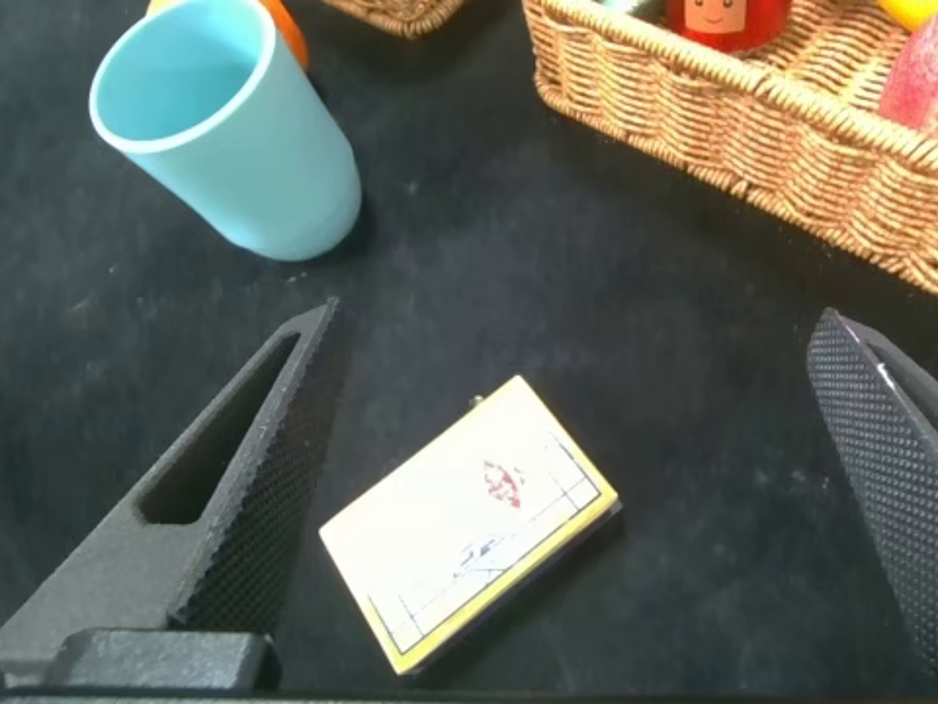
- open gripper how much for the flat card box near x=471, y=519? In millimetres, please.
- around 62 mm
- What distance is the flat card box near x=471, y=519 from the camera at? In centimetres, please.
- around 23 cm
